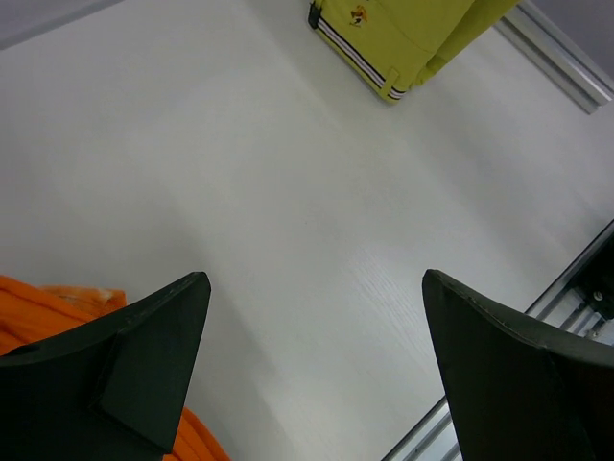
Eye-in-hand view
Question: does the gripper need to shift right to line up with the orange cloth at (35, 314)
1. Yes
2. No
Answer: 2. No

